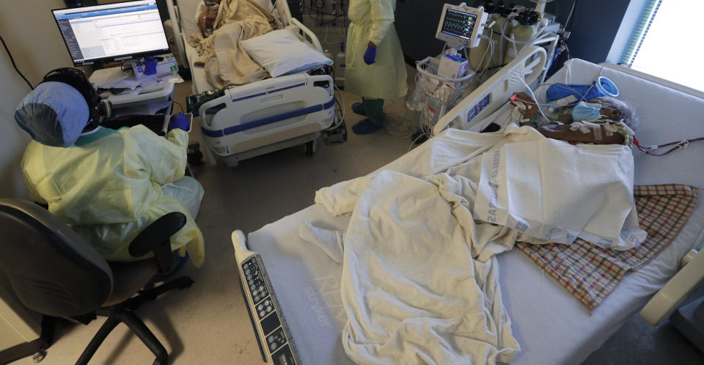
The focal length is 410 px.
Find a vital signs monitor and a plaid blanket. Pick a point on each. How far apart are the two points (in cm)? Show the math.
Vital signs monitor: pixel (460, 26), depth ≈ 235.4 cm
Plaid blanket: pixel (614, 264), depth ≈ 162.2 cm
Offset across the image ≈ 128.6 cm
Depth offset = 235.4 - 162.2 = 73.2 cm
Distance = sqrt(offset across the image^2 + depth offset^2) = sqrt(128.6^2 + 73.2^2) = 148.0 cm
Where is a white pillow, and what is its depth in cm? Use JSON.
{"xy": [284, 53], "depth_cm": 268.9}
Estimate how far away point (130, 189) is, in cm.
167.8
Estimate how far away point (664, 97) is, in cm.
204.3
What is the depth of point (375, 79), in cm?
308.9
